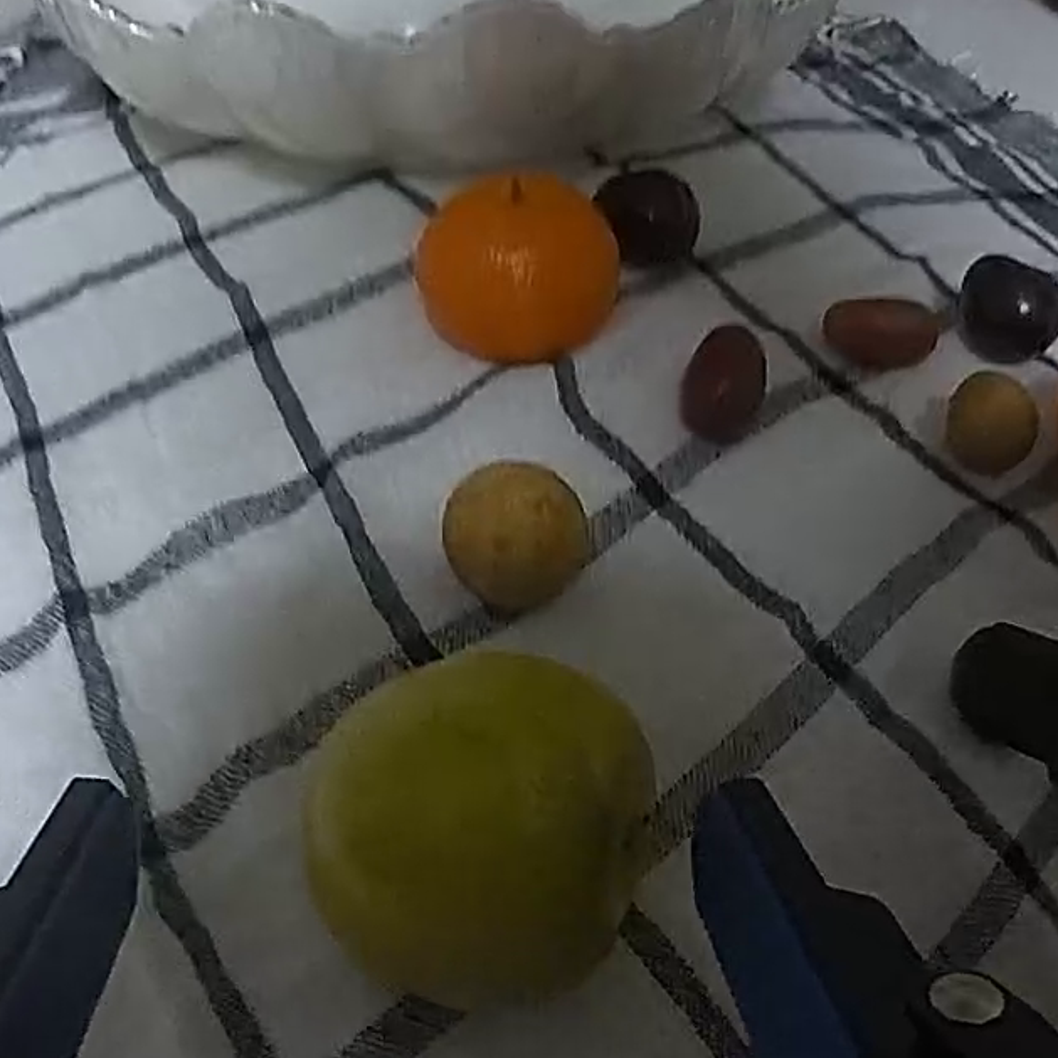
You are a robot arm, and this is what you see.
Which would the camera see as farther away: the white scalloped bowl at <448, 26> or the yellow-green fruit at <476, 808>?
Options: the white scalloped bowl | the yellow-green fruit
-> the white scalloped bowl
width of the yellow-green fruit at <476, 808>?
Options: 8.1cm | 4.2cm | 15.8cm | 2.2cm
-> 4.2cm
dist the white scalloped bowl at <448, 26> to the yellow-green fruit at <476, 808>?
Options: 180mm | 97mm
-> 180mm
